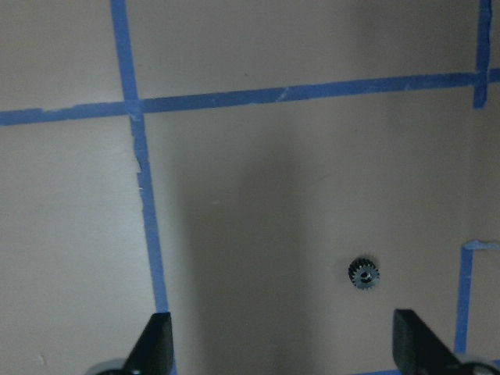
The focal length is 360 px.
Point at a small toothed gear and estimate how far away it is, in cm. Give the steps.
Pixel: (363, 273)
Edge pixels: (355, 260), (372, 286)
Span in the image = √((372 - 355)² + (286 - 260)²) = 31 px
True span ≈ 2.4 cm
Depth = focal length × true span / span in the image = 360 × 2.4 / 31 = 27.9 cm
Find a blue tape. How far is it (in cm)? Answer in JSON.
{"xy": [487, 30], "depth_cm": 24.4}
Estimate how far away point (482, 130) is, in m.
0.260
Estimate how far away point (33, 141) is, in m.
0.256
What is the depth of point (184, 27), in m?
0.241
